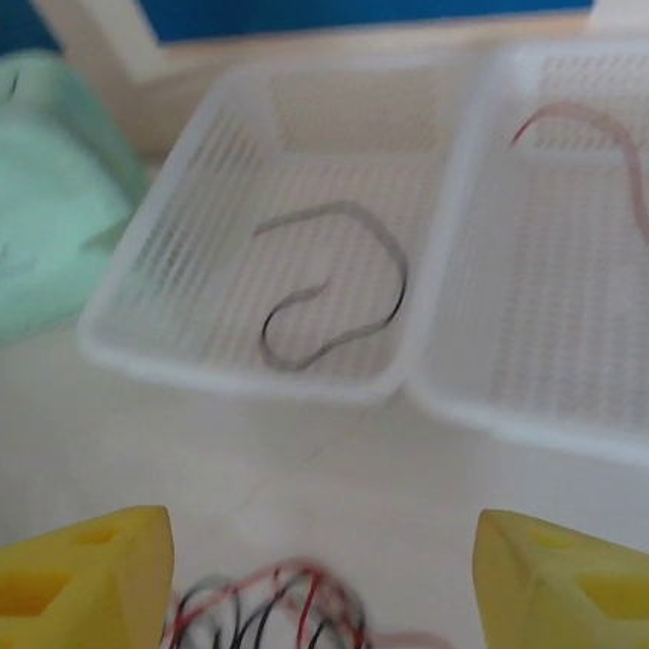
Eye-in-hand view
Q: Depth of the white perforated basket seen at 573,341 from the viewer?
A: 443 millimeters
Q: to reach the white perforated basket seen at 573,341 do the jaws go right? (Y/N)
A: Y
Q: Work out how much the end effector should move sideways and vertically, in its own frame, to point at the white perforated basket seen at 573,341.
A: right: 187 millimeters, then down: 140 millimeters
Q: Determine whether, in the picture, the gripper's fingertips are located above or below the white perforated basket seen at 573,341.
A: below
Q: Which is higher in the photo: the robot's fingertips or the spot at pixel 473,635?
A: the robot's fingertips
